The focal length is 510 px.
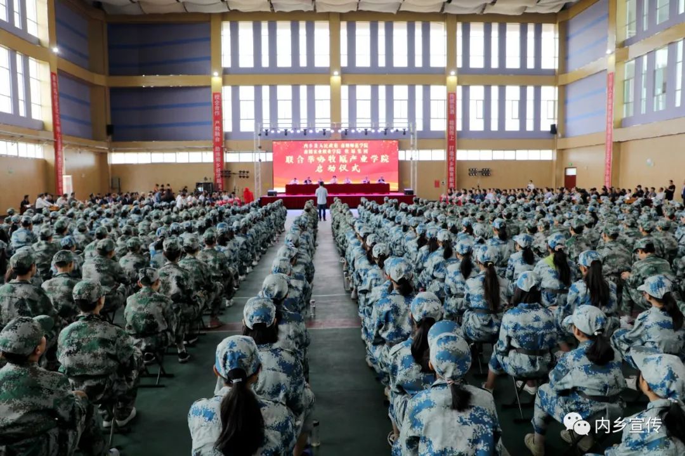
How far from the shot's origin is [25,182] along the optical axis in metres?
21.0

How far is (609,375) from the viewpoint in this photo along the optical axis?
314cm

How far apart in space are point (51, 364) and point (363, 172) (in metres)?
24.0

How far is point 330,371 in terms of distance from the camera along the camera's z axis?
536cm

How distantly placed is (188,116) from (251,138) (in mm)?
3843

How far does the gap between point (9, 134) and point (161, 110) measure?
10705mm

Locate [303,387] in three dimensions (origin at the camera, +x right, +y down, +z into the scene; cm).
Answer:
(-24, 99, 317)

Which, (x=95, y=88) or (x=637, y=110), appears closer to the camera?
(x=637, y=110)

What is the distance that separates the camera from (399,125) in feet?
95.0

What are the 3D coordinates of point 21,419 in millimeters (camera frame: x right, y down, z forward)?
(-1616, 965, 2580)

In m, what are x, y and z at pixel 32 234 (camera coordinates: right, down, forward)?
(-5.42, 0.11, 8.95)

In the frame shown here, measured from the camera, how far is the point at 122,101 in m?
29.2

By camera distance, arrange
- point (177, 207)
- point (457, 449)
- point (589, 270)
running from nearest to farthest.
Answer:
point (457, 449) → point (589, 270) → point (177, 207)

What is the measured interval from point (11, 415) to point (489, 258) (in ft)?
12.7

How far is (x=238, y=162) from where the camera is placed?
2955cm

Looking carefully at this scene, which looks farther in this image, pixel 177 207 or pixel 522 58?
pixel 522 58

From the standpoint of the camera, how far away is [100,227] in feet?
24.5

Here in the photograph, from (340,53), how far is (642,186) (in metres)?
16.7

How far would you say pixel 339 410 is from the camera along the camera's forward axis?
4438mm

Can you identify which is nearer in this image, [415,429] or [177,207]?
[415,429]

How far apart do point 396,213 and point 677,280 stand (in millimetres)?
6770

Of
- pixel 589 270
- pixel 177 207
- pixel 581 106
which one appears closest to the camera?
pixel 589 270

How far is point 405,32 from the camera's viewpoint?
29000mm
